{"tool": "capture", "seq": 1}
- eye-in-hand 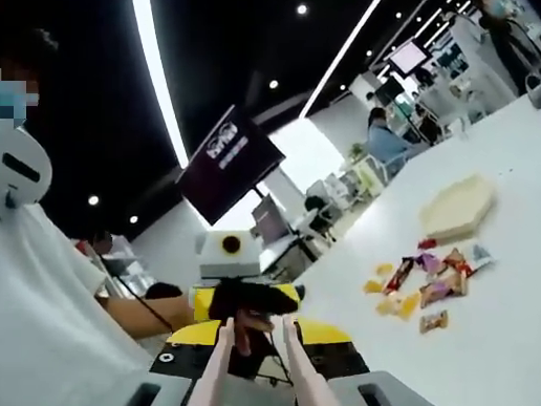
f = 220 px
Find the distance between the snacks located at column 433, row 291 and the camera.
Approximately 25 cm.
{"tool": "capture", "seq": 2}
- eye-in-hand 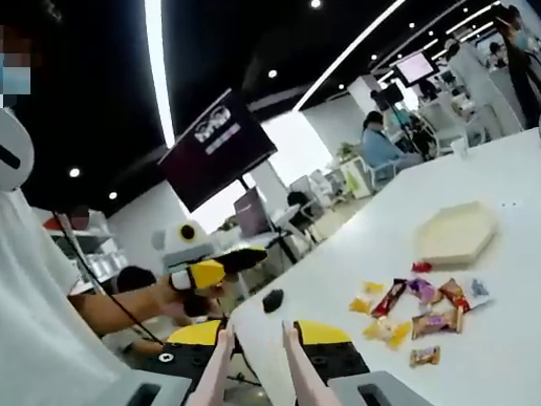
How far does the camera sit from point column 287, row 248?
About 116 cm.
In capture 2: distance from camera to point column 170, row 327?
107 cm.
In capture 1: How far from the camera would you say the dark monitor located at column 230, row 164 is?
106 cm or so.
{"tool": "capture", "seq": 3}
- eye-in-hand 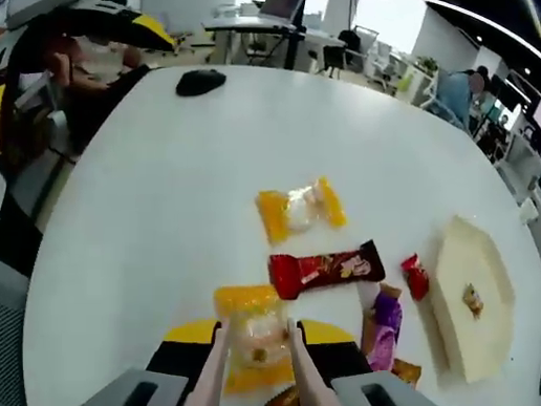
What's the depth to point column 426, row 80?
Its depth is about 242 cm.
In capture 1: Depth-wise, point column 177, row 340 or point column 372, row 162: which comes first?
It's point column 177, row 340.
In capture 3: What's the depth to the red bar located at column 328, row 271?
I'd estimate 16 cm.
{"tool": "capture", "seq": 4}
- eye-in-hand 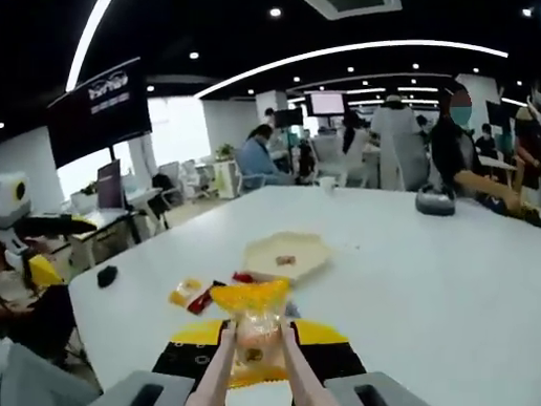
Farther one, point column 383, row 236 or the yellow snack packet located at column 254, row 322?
The more distant is point column 383, row 236.
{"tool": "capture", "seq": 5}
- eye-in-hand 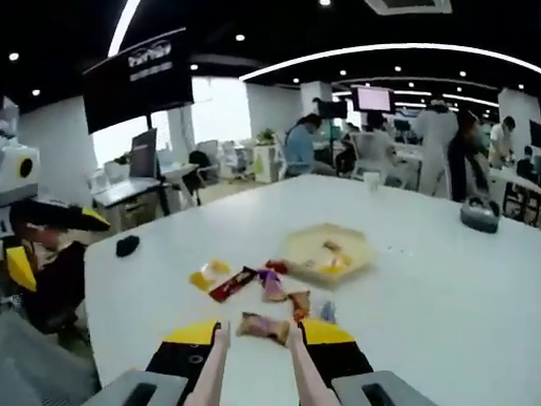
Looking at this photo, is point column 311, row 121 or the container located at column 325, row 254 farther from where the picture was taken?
Point column 311, row 121, it's more distant.
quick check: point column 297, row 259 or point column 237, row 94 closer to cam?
Pretty sure it's point column 297, row 259.
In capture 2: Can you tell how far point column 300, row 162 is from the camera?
I'd say 550 cm.
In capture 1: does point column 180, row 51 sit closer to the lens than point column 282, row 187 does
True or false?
true
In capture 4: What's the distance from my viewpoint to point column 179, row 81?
About 408 cm from the camera.
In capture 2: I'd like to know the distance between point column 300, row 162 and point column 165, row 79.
Around 411 cm, point to point.
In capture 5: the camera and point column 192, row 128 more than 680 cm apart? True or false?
false
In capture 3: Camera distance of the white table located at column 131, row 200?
18 cm.
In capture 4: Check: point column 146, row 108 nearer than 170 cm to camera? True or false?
true
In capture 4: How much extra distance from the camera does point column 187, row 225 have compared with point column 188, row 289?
Around 46 cm, I think.
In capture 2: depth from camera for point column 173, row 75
About 240 cm.
